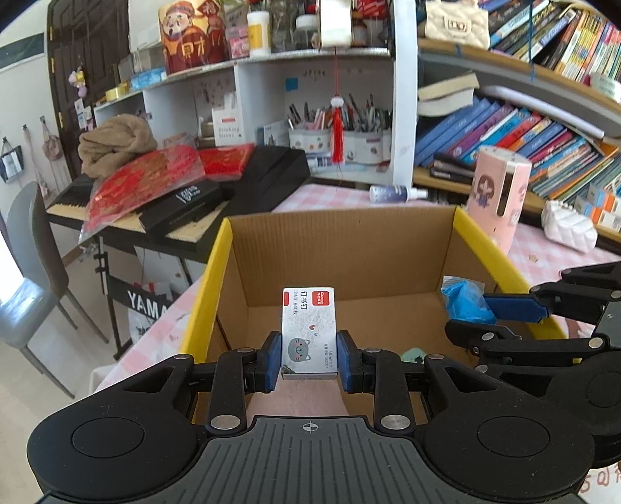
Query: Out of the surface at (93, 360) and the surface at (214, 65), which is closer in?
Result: surface at (214, 65)
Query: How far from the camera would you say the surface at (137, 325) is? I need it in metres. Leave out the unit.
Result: 1.106
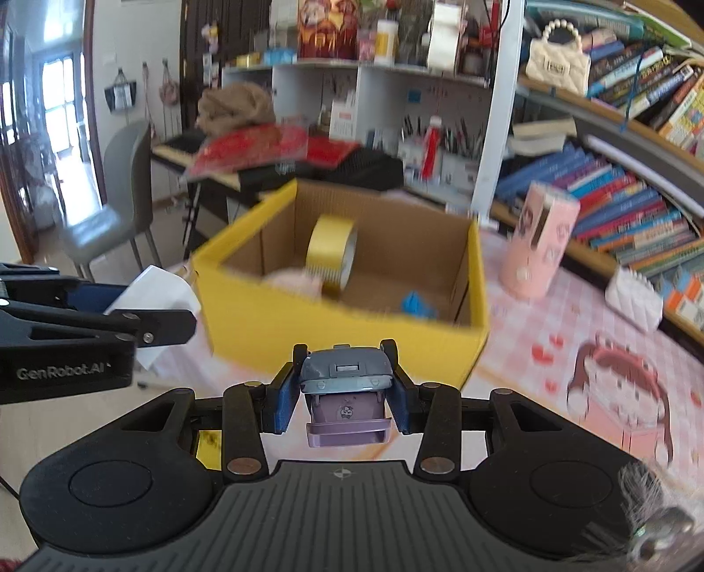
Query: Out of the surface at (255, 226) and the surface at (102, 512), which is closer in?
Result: surface at (102, 512)
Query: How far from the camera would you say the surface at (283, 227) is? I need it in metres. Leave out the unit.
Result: 0.405
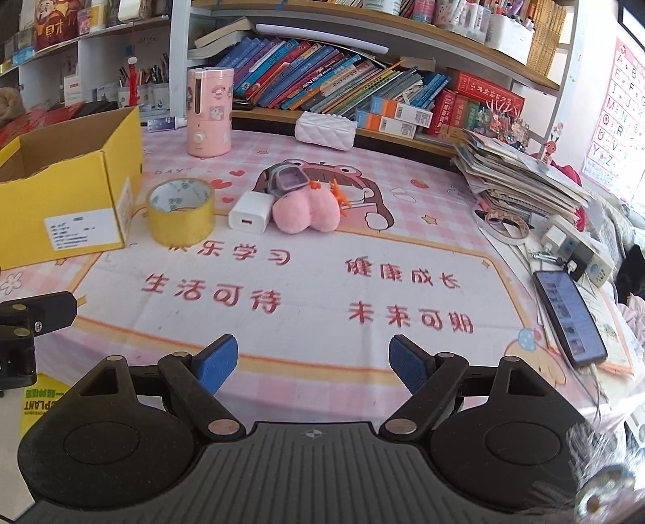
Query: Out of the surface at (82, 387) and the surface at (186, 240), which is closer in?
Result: surface at (82, 387)
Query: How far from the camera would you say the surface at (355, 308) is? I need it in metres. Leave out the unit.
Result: 0.274
